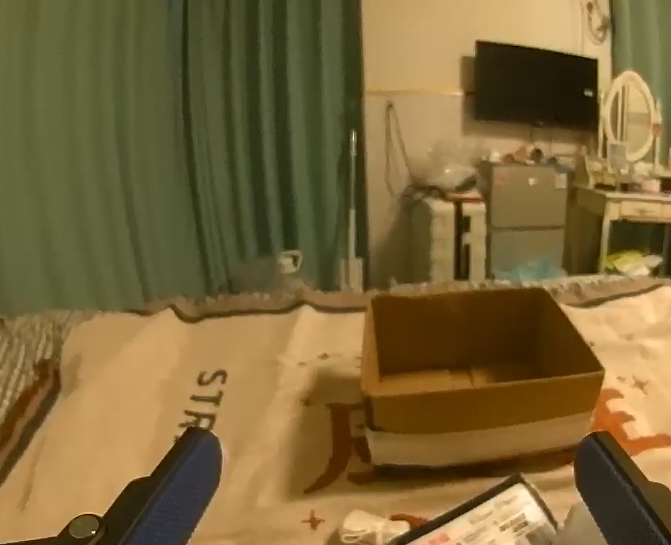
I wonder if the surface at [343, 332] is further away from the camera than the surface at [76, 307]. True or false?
false
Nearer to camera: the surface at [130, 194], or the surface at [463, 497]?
the surface at [463, 497]
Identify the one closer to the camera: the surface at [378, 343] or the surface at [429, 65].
the surface at [378, 343]
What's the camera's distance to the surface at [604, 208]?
1.844 metres
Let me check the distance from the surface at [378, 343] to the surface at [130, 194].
1.406 metres
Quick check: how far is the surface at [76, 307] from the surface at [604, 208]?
2.211 metres
